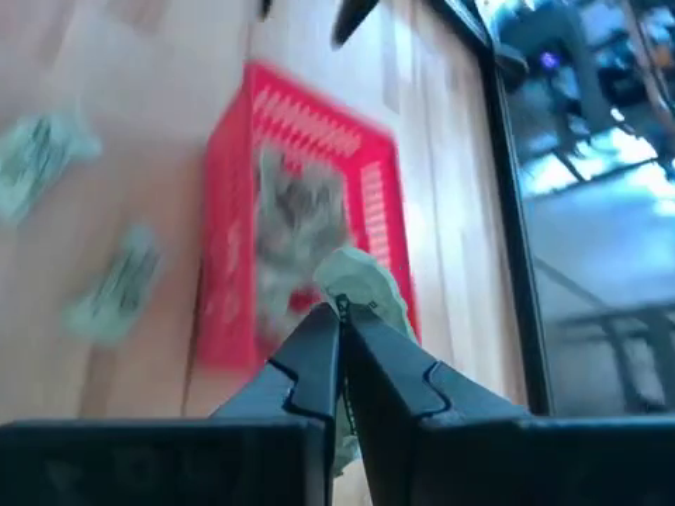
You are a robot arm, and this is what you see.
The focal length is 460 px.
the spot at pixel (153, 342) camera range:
7.7 in
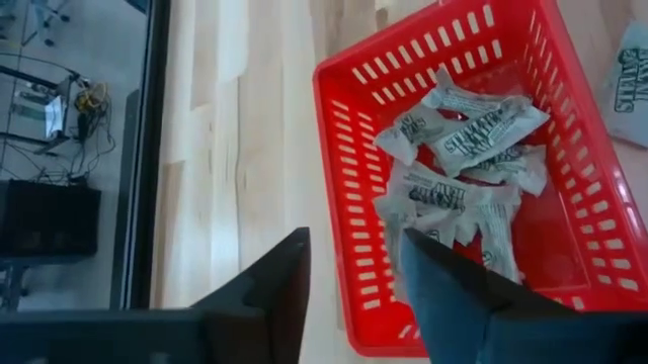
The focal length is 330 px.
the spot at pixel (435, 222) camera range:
6.8 in
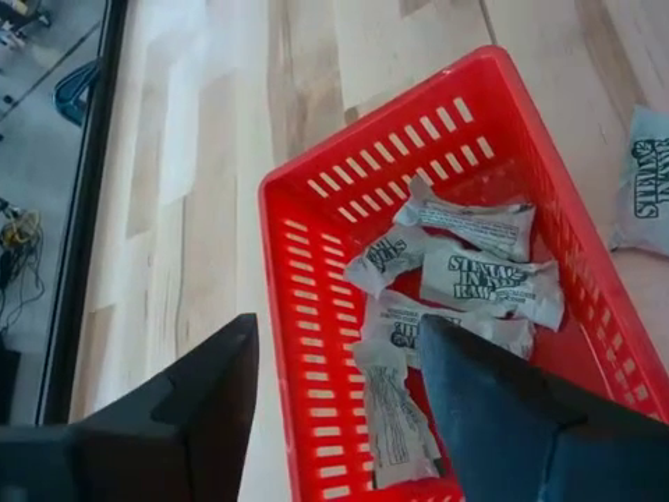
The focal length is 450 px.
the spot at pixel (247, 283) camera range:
10.6 in
